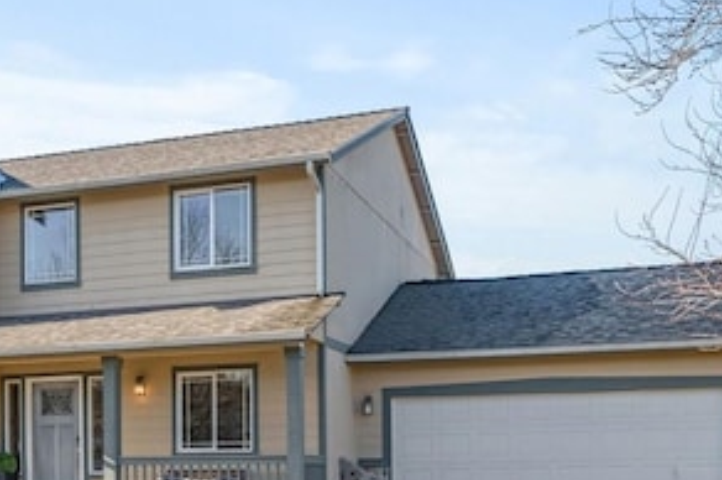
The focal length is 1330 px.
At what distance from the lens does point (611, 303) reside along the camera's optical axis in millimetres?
20148

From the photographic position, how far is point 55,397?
20.2 m

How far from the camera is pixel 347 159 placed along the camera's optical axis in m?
19.9

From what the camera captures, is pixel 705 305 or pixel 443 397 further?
pixel 443 397

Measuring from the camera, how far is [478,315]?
20.6m

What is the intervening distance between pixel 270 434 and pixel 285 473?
1236 millimetres

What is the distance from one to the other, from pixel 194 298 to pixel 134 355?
1.29 m

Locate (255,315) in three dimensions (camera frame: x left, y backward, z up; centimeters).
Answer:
(143, -1798, -102)

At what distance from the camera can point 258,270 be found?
18.9 meters

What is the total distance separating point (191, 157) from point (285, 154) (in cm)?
202

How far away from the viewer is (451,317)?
20.7m

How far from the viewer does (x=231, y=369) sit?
62.2 feet

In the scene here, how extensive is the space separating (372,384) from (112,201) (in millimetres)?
4757

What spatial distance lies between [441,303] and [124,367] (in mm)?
5370

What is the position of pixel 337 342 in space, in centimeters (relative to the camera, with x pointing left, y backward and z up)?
(34, -1896, -145)

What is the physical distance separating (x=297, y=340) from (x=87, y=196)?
4944 mm

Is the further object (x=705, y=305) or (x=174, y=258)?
(x=174, y=258)

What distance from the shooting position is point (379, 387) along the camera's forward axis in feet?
65.2

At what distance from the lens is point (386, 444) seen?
19.7 meters

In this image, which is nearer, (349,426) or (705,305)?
(705,305)

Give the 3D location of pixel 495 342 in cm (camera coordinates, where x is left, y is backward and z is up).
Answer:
(-188, -1918, -145)
